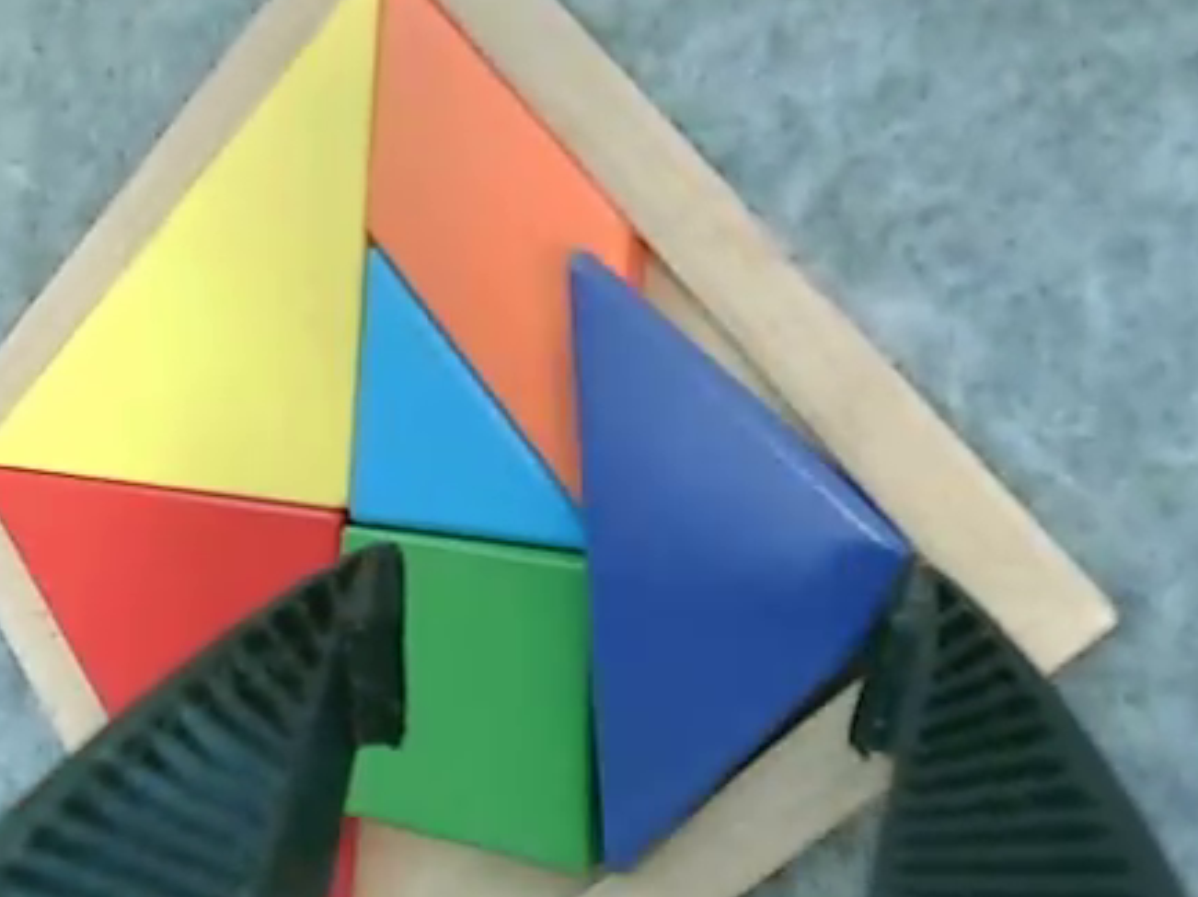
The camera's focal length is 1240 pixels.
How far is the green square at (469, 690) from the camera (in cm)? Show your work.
Physical span ≈ 3.5 cm
Edge pixels: (467, 538), (471, 841)
Apparent span = √((471 - 467)² + (841 - 538)²) = 303 px
Distance = focal length · physical span / apparent span = 1240 · 3.5 / 303 = 14.3 cm
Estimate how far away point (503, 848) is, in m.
0.14
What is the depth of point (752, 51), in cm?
13.8
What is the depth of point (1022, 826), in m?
0.09
